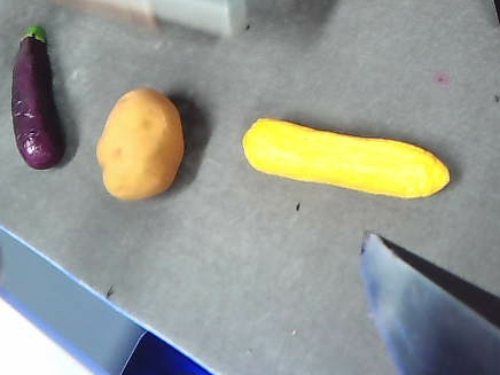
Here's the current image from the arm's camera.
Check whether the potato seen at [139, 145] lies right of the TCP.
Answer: no
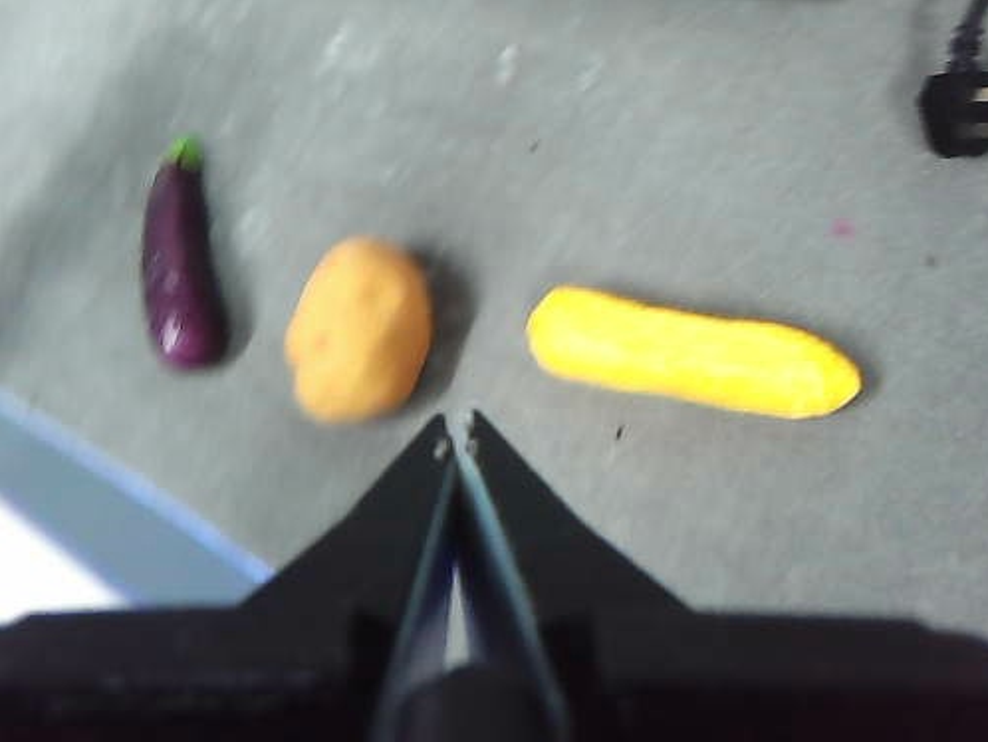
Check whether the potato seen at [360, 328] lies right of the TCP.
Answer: no
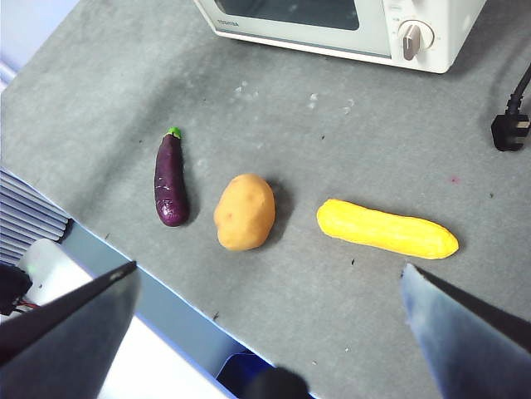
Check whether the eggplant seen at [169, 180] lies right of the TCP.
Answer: no
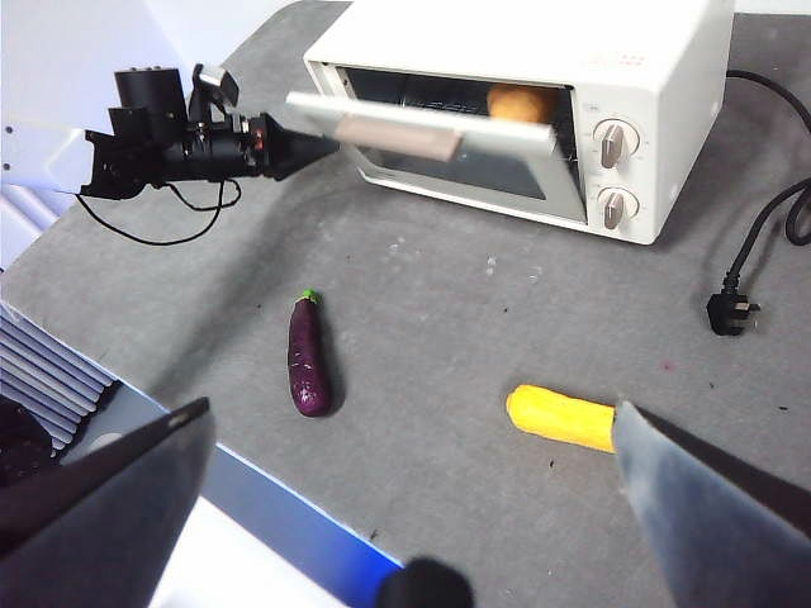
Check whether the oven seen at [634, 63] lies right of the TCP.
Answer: yes
